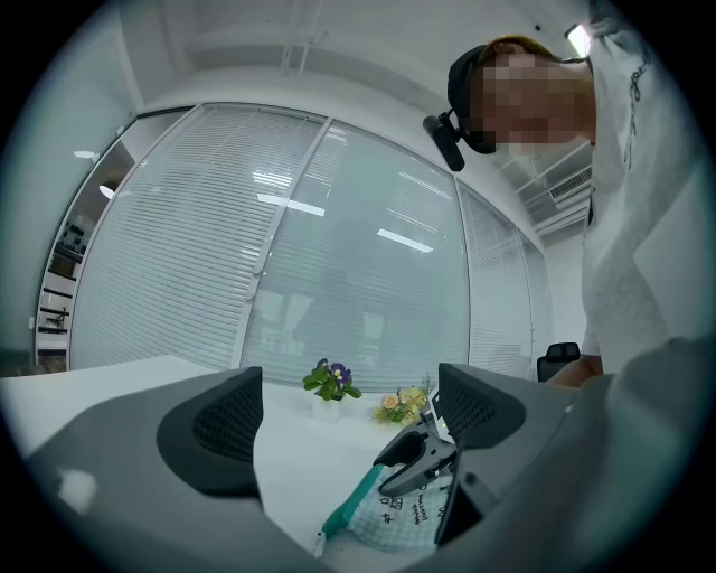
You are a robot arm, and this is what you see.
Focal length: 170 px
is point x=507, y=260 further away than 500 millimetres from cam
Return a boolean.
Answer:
true
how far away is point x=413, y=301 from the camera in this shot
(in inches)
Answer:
29.9 inches
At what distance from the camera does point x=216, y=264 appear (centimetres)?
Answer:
51.7 centimetres
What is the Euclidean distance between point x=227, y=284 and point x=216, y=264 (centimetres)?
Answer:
9.5 centimetres
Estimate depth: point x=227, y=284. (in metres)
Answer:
0.518 metres
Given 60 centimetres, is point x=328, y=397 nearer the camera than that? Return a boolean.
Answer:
true
